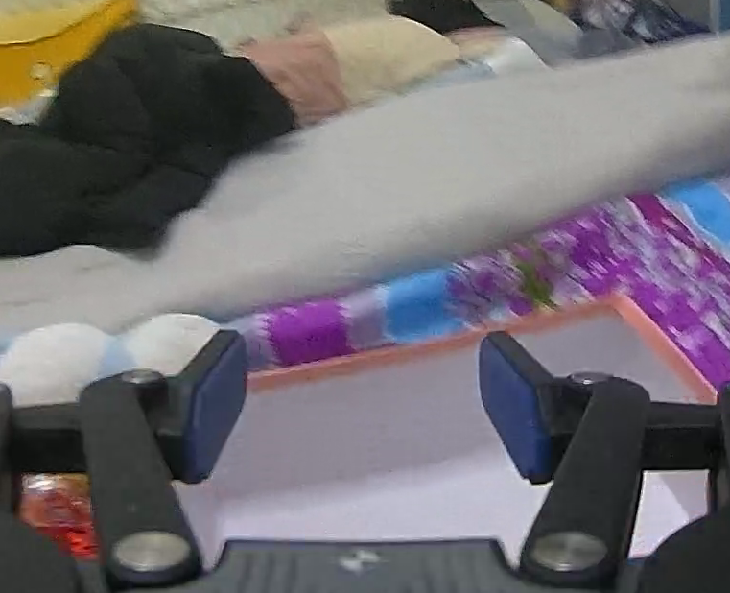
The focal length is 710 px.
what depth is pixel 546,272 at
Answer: Around 723 millimeters
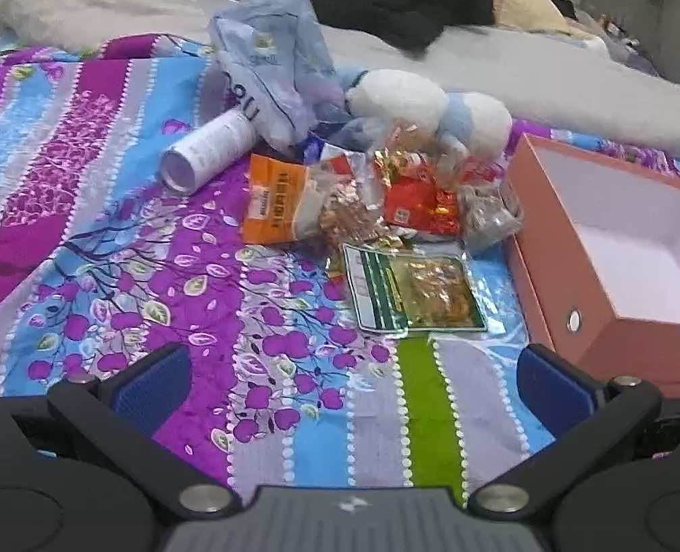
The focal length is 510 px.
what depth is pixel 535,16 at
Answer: Around 1233 millimeters
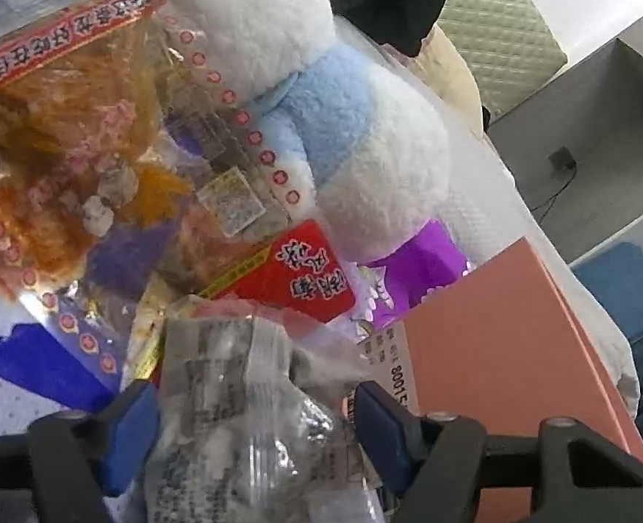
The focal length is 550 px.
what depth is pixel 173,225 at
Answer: Around 187 millimeters
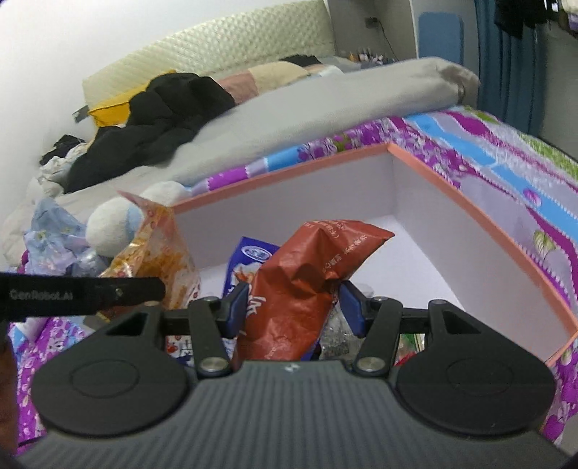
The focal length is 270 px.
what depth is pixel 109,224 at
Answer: Around 380 millimeters
